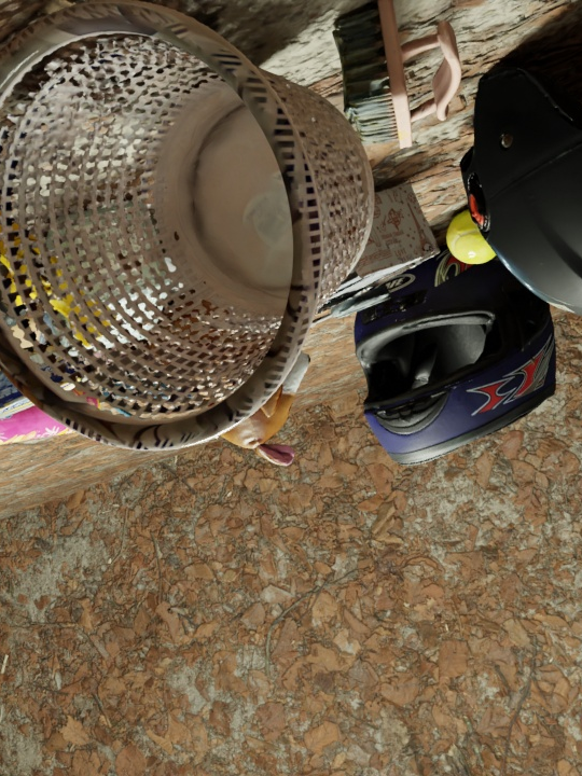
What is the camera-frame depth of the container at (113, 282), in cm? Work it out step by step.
Opposite edges: (94, 195), (94, 354)
True size parallel to the image plane ≈ 13.0 cm
Size in the image = 354 − 195 = 159 px
Focal length ≈ 990 px
Depth = focal length × true size ÷ size in the image = 990 × 13.0 ÷ 159 = 80.9 cm
